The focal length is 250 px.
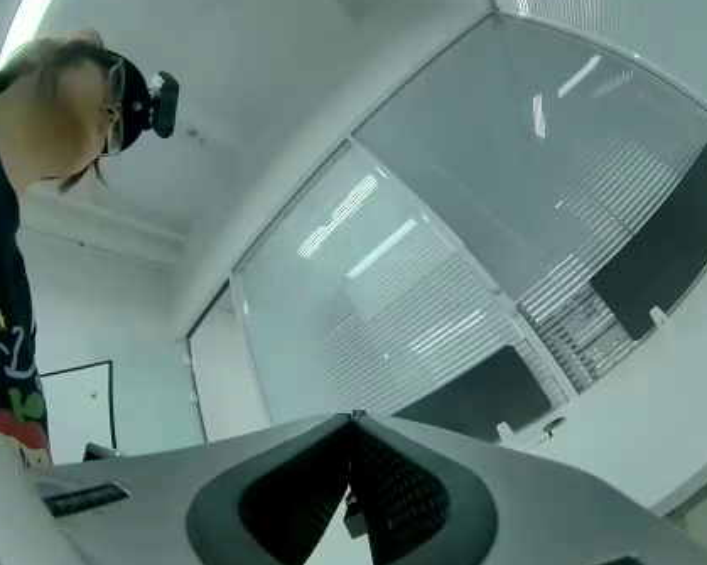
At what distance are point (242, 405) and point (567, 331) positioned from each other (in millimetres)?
1799

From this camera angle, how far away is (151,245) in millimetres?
2366

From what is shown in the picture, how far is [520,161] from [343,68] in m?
1.618

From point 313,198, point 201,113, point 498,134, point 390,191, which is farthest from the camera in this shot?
point 201,113

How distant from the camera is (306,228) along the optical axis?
1.433m

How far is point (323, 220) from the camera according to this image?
1.367 m

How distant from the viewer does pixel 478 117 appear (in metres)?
0.953

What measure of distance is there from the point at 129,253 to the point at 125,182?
2.447 ft

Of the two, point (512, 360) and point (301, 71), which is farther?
point (301, 71)

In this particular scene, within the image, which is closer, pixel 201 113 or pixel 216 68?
pixel 216 68

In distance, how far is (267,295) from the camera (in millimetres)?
1497

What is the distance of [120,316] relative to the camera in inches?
70.42

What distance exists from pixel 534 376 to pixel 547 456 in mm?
294

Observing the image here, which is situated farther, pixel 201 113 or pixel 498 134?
pixel 201 113

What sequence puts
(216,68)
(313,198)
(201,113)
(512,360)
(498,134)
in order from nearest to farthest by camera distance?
(512,360), (498,134), (313,198), (216,68), (201,113)

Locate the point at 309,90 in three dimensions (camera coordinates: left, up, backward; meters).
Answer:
(0.363, 1.612, -1.825)

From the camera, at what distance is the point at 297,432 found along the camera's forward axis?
89 mm

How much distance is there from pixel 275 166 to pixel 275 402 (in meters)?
1.599

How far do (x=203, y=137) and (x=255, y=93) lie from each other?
64.7 centimetres

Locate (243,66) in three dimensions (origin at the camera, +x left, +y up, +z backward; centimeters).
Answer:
(94.8, 188.4, -172.3)

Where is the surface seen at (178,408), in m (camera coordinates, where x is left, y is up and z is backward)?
(1.372, -0.992, -1.640)

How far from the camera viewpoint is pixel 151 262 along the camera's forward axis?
236.7 centimetres

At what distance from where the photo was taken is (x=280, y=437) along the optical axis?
3.28 inches
